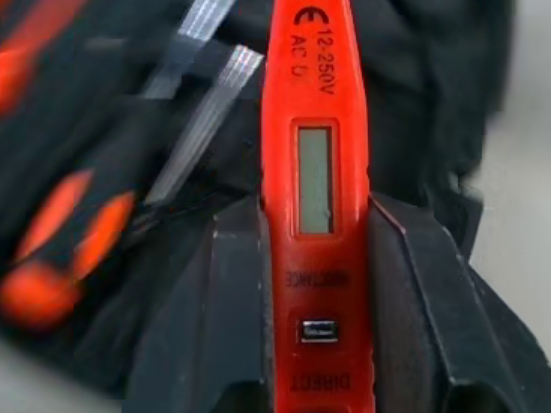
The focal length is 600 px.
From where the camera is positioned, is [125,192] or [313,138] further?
[125,192]

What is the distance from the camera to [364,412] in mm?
90

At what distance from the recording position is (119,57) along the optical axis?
199 millimetres

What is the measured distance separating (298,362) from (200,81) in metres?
0.134

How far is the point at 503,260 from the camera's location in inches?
8.09

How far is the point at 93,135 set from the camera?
0.190 meters

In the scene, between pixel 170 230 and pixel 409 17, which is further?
pixel 409 17

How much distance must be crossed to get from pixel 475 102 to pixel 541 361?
0.524 feet

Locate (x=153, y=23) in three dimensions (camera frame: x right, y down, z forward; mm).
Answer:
(-43, -65, 206)

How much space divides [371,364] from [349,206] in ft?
0.079

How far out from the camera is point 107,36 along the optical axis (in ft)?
0.663

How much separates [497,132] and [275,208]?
16.5 cm

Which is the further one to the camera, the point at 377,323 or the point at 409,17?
the point at 409,17

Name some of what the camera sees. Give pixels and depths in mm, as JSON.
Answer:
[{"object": "slim red screwdriver", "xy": [314, 155], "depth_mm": 93}]

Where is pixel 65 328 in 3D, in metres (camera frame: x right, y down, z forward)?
(-0.058, 0.034, 0.164)

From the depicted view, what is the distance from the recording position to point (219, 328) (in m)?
0.065

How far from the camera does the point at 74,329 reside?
0.541 feet

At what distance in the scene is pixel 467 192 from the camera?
19.2 centimetres
